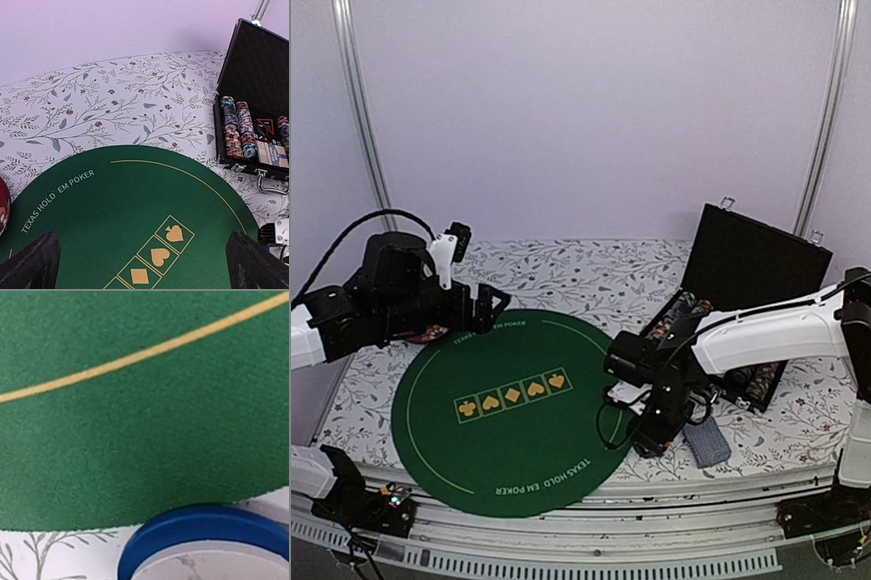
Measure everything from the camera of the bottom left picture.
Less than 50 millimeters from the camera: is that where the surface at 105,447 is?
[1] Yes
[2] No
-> 2
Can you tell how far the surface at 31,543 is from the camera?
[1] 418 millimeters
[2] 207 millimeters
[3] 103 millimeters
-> 3
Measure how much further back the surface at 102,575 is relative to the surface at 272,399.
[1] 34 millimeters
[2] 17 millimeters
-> 1
